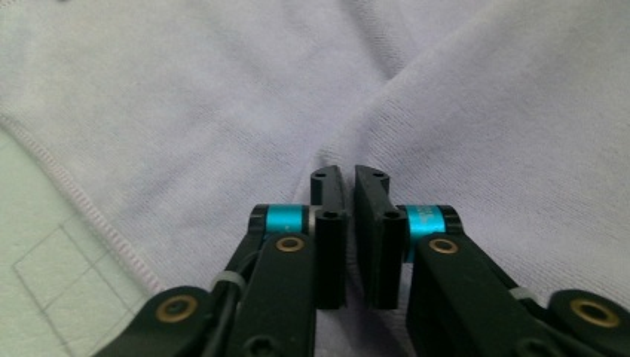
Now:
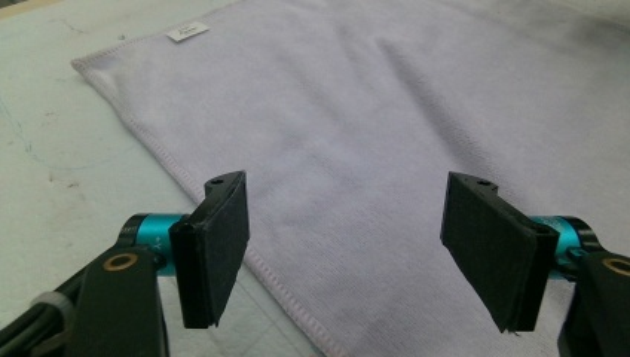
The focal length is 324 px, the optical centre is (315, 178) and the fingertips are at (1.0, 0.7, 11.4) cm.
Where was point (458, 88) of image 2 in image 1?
[409, 11]
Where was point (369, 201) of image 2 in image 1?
[296, 182]
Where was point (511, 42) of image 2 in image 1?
out of view
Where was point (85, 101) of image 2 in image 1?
out of view
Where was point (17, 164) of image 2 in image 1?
out of view
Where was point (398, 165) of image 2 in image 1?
[336, 127]
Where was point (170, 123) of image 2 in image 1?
[49, 108]
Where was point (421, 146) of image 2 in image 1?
[367, 97]
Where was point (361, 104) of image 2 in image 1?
[291, 51]
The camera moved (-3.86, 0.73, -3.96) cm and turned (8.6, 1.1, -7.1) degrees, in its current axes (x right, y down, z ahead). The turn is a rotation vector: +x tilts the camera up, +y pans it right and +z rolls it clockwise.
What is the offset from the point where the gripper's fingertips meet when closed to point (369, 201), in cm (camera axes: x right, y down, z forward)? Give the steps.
In image 1: (296, 182)
Lens distortion: small
Without the rotation = (296, 182) rotated by (-8.6, -1.1, 7.1) degrees = (286, 228)
Disparity in x = 286 - 369 = -83 px
Pixels from centre = 286 - 315 = -29 px
Depth = (focal length × move right - pixels from centre × move ahead) / disparity = (324 × (-3.86) - (-29) × (-3.96)) / (-83) = (-1250.64 - 114.84) / (-83) = -1365.48 / (-83) = 16.5 cm
Right of the camera = (x - centre x) × depth / focal length = (369 - 315) × 16.5 / 324 = 2.8 cm
Down from the camera = (y - centre y) × depth / focal length = (201 - 178) × 16.5 / 324 = 1.2 cm
Offset = (right, down, depth) - fingertips = (2.8, 1.2, 16.5) - (1.0, 0.7, 11.4) = (1.8, 0.5, 5.1) cm
Would the fingertips close on that exact spot? no
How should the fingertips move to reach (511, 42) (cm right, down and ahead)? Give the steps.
In image 1: out of view, so can't triangulate
Depth by eye ≈ 26.0 cm
Right of the camera ≈ 16.0 cm
Down from the camera ≈ -11.1 cm
Offset = (right, down, depth) - fingertips = (16.0, -11.1, 26.0) - (1.0, 0.7, 11.4) = (15.0, -11.8, 14.6) cm
Would the fingertips close on that exact spot? no
